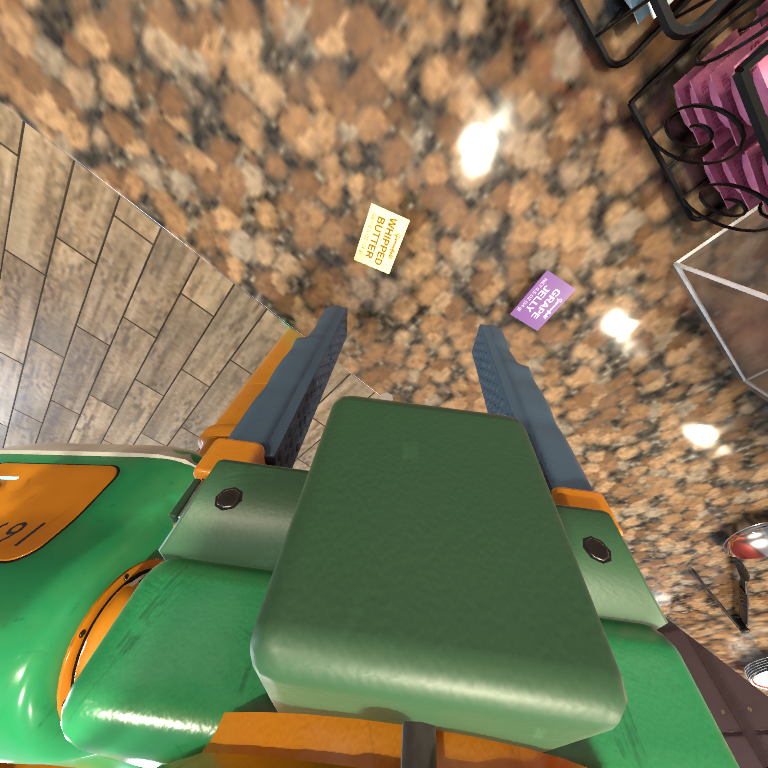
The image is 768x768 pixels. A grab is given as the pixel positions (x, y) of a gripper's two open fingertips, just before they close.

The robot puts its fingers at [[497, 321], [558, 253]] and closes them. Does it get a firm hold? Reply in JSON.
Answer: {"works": true}

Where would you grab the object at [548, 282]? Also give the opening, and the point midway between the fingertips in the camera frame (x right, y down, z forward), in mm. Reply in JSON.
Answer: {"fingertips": [[515, 283], [559, 311]], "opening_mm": 59, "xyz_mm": [156, -87, 320]}

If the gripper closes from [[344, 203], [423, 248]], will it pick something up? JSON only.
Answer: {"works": true}

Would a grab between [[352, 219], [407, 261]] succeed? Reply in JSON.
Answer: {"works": true}

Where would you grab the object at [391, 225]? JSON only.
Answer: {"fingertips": [[352, 225], [409, 250]]}

